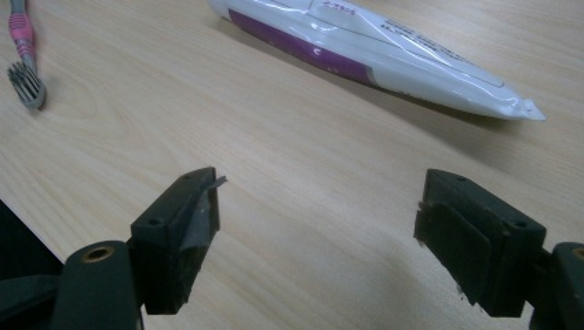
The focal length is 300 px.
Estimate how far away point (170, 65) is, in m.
0.194
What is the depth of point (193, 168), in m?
0.155
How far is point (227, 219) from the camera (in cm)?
14.0
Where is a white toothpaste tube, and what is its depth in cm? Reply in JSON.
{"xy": [334, 33], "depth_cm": 16.1}
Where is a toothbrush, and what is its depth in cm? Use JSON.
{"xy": [29, 85], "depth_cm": 18.2}
